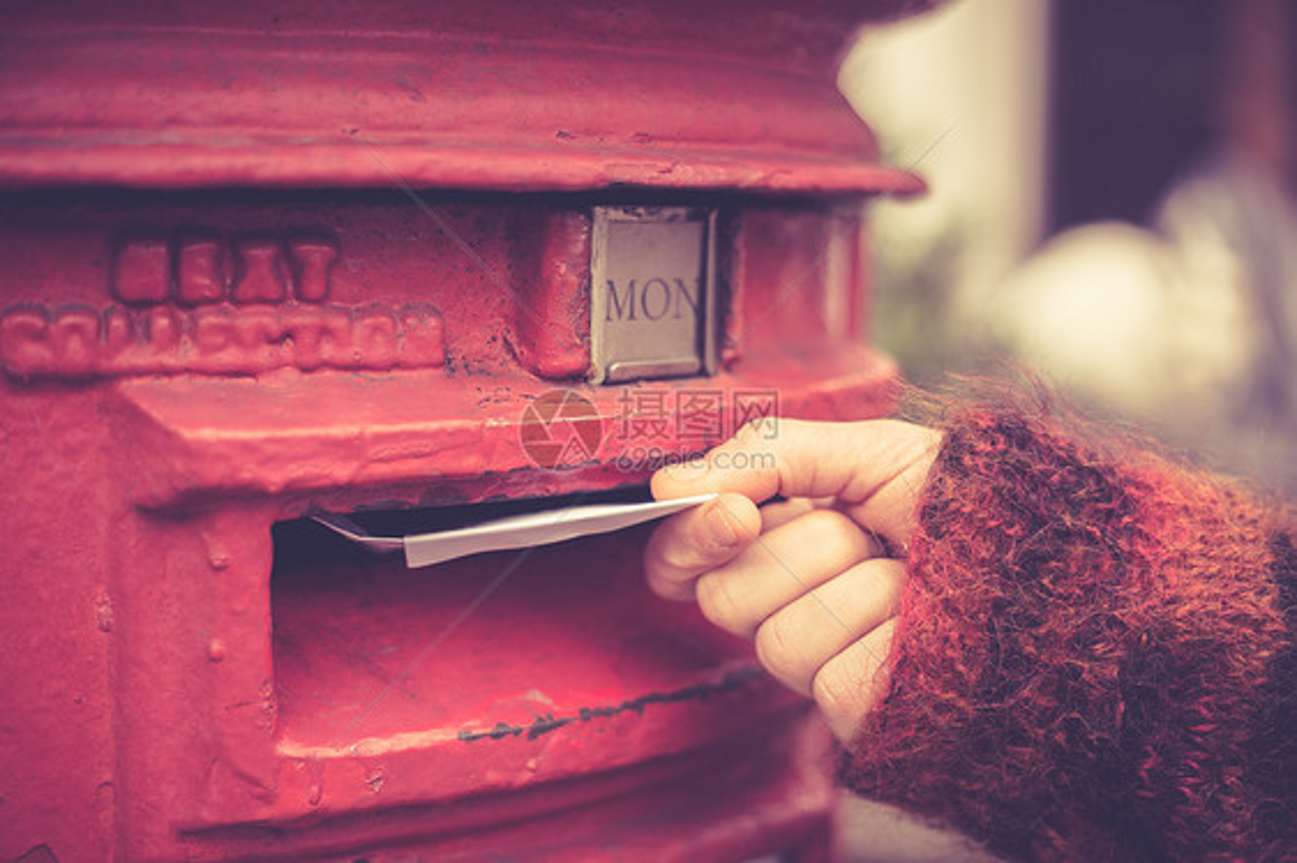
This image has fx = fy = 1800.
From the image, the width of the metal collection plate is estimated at 4.4cm.
